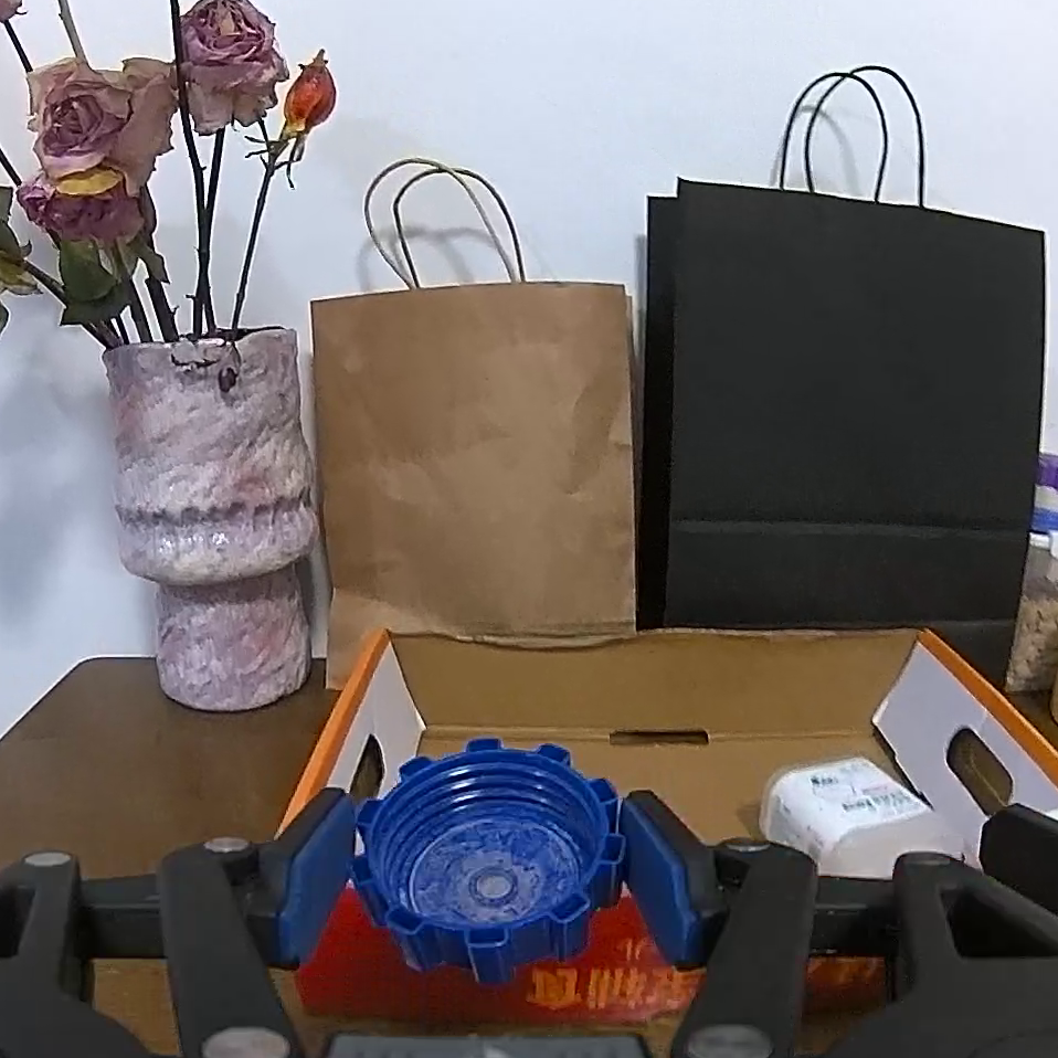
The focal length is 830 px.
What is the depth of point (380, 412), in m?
0.53
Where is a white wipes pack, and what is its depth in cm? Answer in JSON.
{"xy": [843, 808], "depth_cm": 33.5}
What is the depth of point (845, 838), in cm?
31.8
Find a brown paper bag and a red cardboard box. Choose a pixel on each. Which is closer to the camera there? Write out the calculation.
Brown paper bag: at (477, 466), depth ≈ 51.8 cm
Red cardboard box: at (605, 983), depth ≈ 27.1 cm
Depths: 27.1 < 51.8
Answer: red cardboard box
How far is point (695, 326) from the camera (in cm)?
44.4
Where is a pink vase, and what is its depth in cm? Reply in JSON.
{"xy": [214, 520], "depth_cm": 47.5}
